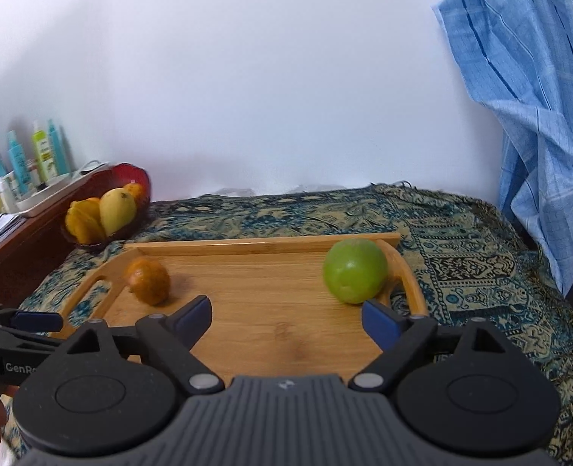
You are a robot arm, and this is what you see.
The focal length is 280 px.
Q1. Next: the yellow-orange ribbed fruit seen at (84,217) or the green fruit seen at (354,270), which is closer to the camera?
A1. It looks like the green fruit is nearer.

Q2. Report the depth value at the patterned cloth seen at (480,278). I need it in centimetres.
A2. That's 26.0 centimetres.

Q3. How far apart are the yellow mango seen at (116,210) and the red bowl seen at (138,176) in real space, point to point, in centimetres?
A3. About 12.5 centimetres.

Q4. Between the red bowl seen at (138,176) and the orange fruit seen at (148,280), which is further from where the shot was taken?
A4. Looks like the red bowl.

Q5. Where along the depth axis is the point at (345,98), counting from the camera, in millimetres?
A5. Approximately 516 millimetres.

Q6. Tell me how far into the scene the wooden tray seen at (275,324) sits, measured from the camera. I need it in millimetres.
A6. About 244 millimetres.

